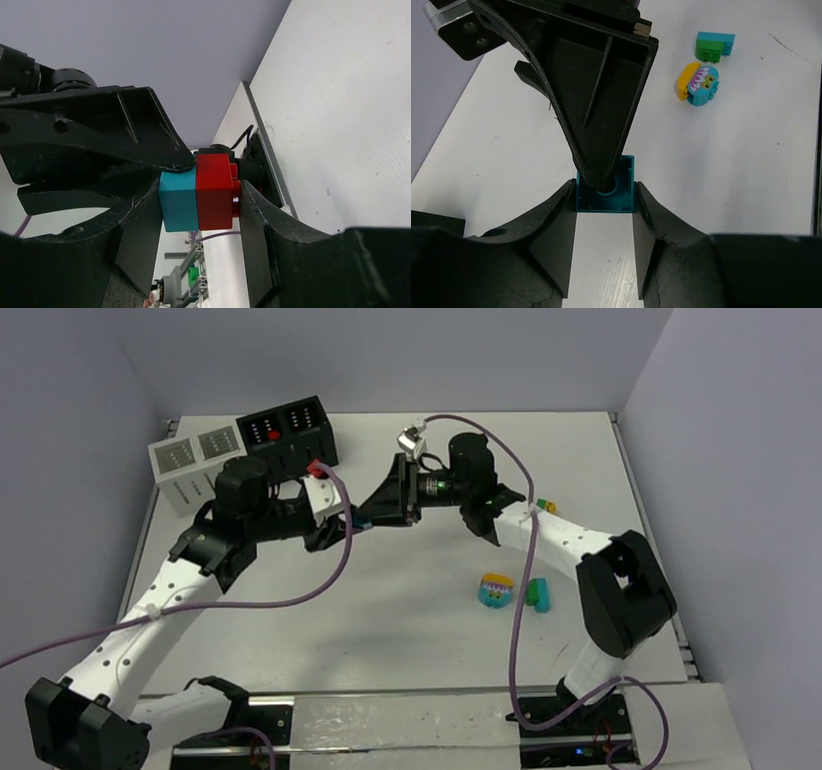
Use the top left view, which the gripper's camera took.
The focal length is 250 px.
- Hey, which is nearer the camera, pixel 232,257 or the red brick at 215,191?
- The red brick at 215,191.
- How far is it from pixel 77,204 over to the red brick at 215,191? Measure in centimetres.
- Approximately 11.1cm.
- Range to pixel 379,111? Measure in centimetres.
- Approximately 31.2cm.
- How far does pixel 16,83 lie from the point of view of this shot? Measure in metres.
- Approximately 0.207m.
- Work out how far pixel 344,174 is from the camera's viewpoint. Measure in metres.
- Approximately 0.352m.
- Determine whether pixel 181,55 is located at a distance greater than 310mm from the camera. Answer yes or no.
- Yes.
